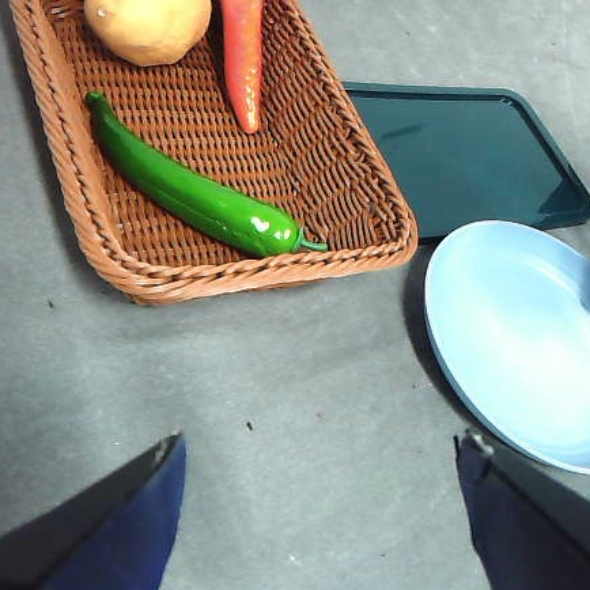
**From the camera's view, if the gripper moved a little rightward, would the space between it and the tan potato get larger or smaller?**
larger

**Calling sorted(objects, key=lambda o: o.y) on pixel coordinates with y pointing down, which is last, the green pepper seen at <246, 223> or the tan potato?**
the green pepper

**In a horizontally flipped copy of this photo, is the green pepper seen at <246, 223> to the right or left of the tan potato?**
left

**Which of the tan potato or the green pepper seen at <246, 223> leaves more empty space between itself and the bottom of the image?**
the tan potato

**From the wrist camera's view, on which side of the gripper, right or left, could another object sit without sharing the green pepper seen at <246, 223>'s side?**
right

